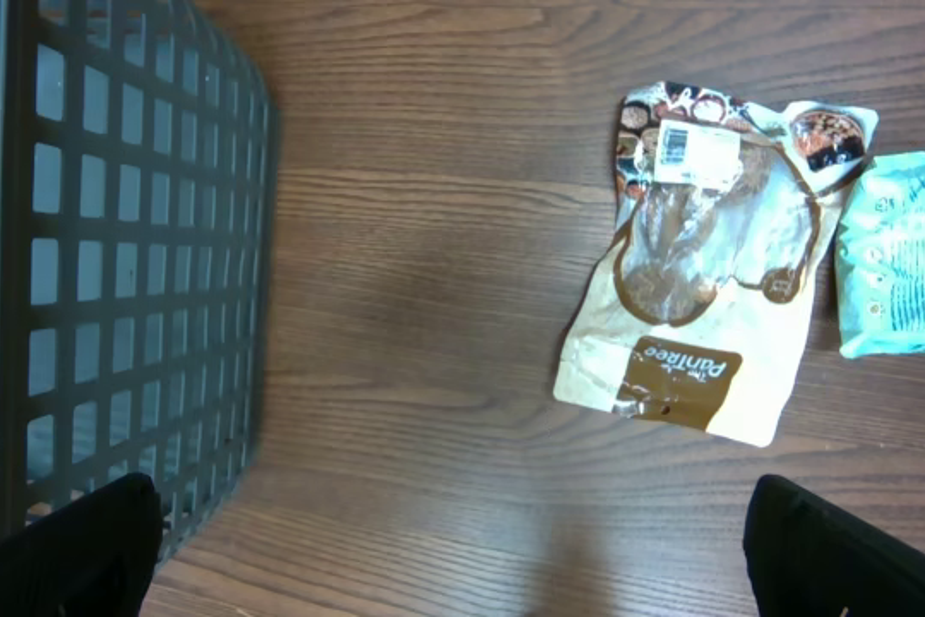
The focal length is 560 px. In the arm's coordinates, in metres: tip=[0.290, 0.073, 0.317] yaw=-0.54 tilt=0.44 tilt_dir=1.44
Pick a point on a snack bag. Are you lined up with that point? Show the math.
Snack bag: pixel (687, 336)
Where the gripper would land: (523, 335)
Gap right in the image ≈ 0.109 m
Gap up in the image ≈ 0.005 m
Image right, in the arm's axes = (cos(yaw), sin(yaw)) = (cos(-0.54), sin(-0.54)) = (0.858, -0.514)
Image up, in the arm's axes = (-sin(yaw), cos(yaw)) = (0.514, 0.858)
Move = gap right × image right + gap up × image up = 0.109 × (0.858, -0.514) + 0.005 × (0.514, 0.858) = (0.096, -0.052) m
New position = tip + move = (0.290, 0.073) + (0.096, -0.052) = (0.386, 0.021) m
Distance to move = √(0.096² + (-0.052)²) = 0.109 m
Lined up (within 0.02 m)? 0.109 ≥ 0.02, so no
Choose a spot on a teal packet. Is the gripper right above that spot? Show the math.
Teal packet: pixel (912, 225)
Where the gripper would land: (523, 335)
Gap right in the image ≈ 0.236 m
Gap up in the image ≈ 0.077 m
Image right, in the arm's axes = (cos(yaw), sin(yaw)) = (cos(-0.54), sin(-0.54)) = (0.858, -0.514)
Image up, in the arm's axes = (-sin(yaw), cos(yaw)) = (0.514, 0.858)
Move = gap right × image right + gap up × image up = 0.236 × (0.858, -0.514) + 0.077 × (0.514, 0.858) = (0.242, -0.055) m
New position = tip + move = (0.290, 0.073) + (0.242, -0.055) = (0.532, 0.018) m
Distance to move = √(0.242² + (-0.055)²) = 0.248 m
Lined up (within 0.02 m)? 0.248 ≥ 0.02, so no
